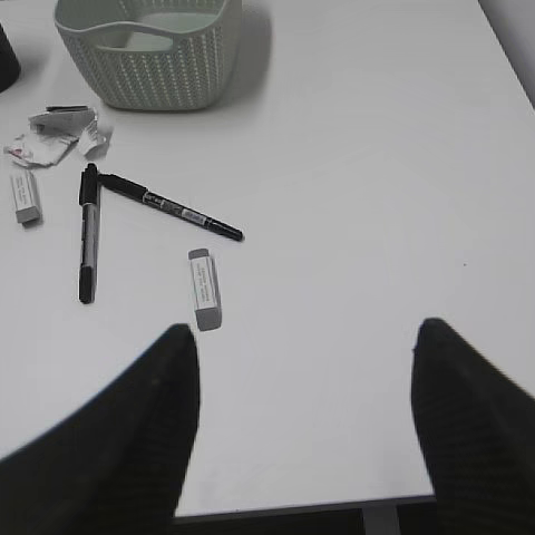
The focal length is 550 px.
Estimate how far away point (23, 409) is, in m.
0.350
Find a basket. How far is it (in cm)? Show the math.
Pixel: (147, 55)
Edges: (70, 55), (235, 55)
Size in pixels = 235 - 70 = 165 px
Real size ≈ 14.4 cm
Distance from the camera = focal length * real size / size in pixels = 550 * 14.4 / 165 = 48.0 cm
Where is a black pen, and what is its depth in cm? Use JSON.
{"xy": [113, 183], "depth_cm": 46.2}
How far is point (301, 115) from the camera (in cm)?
52.5
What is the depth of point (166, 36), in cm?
45.2
